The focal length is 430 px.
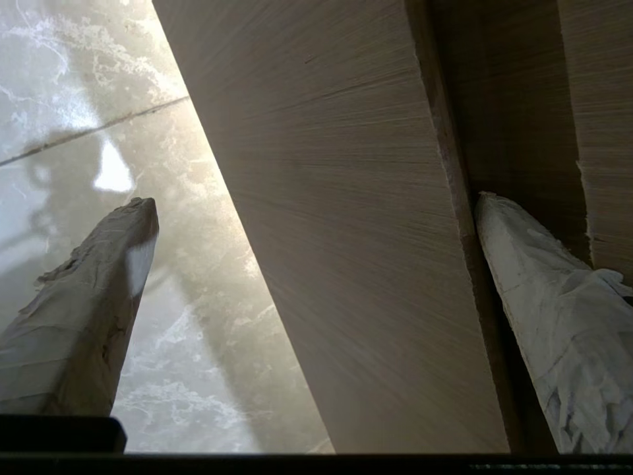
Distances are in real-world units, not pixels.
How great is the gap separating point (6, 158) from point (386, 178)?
16.33 inches

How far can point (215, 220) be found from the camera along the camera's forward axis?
482mm

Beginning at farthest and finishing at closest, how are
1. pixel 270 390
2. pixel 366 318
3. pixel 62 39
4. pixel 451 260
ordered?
pixel 270 390
pixel 62 39
pixel 366 318
pixel 451 260

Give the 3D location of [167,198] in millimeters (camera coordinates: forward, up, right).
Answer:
(456, 43, -164)

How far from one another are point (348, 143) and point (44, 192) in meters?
0.39

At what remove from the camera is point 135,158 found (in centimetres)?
43.5

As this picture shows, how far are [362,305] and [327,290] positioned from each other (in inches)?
1.18

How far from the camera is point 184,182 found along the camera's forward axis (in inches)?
18.12

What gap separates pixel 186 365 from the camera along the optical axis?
507 mm

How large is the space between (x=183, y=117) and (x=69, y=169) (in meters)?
0.13

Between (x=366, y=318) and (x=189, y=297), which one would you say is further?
(x=189, y=297)

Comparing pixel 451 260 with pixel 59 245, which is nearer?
pixel 451 260

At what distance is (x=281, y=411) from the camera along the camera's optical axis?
575 millimetres

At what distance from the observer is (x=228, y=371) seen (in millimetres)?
531

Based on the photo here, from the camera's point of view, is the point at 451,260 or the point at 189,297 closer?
the point at 451,260

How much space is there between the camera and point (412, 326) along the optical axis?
0.507 ft

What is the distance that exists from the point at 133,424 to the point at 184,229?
246 millimetres

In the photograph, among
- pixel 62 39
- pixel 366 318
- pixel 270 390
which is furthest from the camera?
pixel 270 390

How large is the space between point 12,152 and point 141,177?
0.398ft

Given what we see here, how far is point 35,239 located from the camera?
413mm

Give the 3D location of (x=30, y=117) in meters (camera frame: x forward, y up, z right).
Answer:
(0.391, 0.117, -0.277)

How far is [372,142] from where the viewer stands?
133 mm

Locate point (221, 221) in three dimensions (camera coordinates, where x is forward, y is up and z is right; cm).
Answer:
(48.6, 1.8, -11.0)
